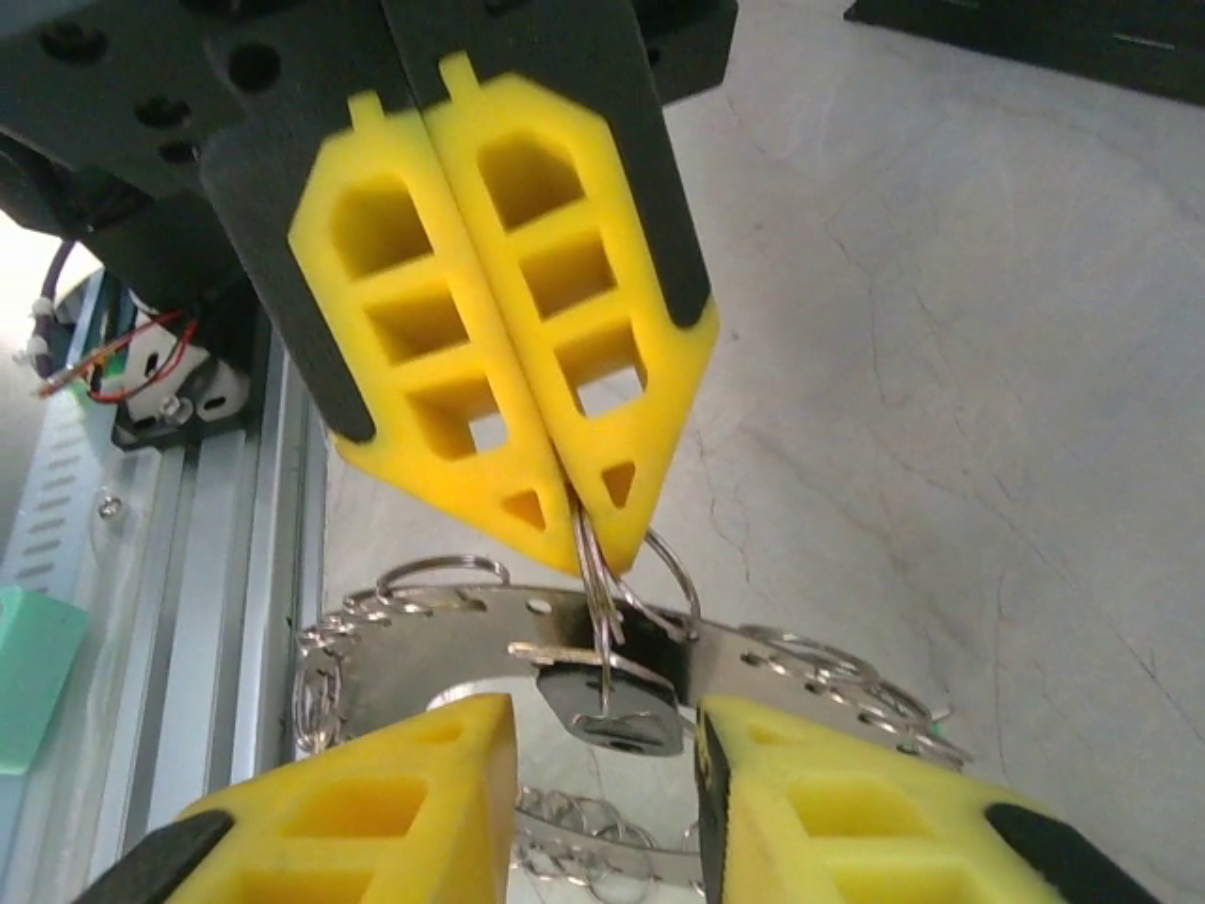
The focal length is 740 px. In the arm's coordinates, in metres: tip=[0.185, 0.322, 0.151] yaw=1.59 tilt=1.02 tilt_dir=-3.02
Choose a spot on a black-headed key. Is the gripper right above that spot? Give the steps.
Black-headed key: at (612, 712)
Going straight down, the gripper lands at: (687, 831)
Error right in the image ≈ -0.004 m
Error up in the image ≈ 0.009 m
Image right, in the arm's axes = (cos(yaw), sin(yaw)) = (cos(1.59), sin(1.59)) = (-0.019, 1.000)
Image up, in the arm's axes = (-sin(yaw), cos(yaw)) = (-1.000, -0.019)
Move = error right × image right + error up × image up = -0.004 × (-0.019, 1.000) + 0.009 × (-1.000, -0.019) = (-0.009, -0.004) m
New position = tip + move = (0.185, 0.322) + (-0.009, -0.004) = (0.176, 0.318) m
Length of the move = √((-0.009)² + (-0.004)²) = 0.010 m
Lined up (within 0.02 m)? 0.010 < 0.02, so yes
